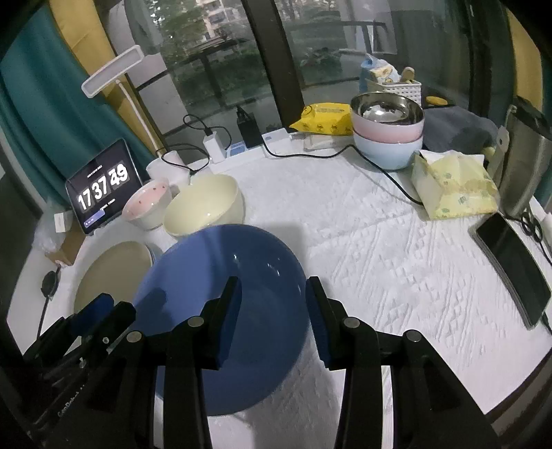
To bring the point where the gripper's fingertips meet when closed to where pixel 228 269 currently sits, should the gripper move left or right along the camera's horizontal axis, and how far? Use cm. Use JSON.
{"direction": "left", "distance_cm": 4.7}

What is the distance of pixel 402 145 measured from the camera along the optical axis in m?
0.238

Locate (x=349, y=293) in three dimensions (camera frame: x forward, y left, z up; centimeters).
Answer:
(20.3, -8.0, -7.1)

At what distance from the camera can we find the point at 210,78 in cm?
149.9

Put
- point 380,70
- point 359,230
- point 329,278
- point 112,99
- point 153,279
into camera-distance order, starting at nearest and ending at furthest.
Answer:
point 153,279, point 329,278, point 359,230, point 380,70, point 112,99

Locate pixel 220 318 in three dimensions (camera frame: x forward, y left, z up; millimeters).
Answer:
(81, 22, -39)

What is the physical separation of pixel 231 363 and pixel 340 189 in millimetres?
276

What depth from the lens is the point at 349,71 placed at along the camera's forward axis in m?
1.569

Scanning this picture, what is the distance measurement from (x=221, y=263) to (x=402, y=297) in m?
0.192

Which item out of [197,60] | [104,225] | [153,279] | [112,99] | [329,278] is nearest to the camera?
[153,279]

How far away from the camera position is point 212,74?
4.819 feet

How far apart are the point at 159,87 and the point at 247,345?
2.126 metres

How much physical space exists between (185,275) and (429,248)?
279 mm

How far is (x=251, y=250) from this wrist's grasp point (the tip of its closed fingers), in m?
0.075

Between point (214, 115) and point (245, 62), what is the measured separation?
59.1cm

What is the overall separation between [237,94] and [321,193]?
180.9cm

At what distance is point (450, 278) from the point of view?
16.7 centimetres

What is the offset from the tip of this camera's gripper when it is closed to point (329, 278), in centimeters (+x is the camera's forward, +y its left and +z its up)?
(9.3, -6.0, -2.2)

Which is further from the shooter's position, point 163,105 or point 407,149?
point 163,105

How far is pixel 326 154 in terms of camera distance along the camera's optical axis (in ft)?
1.246

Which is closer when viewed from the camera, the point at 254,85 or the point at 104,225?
the point at 104,225

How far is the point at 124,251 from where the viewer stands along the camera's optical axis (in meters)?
0.316

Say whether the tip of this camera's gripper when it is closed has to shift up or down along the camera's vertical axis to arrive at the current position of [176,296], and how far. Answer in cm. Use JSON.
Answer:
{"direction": "down", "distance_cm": 3.9}

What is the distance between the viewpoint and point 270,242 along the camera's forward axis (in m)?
0.178

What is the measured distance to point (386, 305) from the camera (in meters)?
0.180

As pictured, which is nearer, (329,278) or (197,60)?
(329,278)

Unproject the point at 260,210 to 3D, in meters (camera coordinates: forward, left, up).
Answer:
(0.328, 0.019, 0.023)
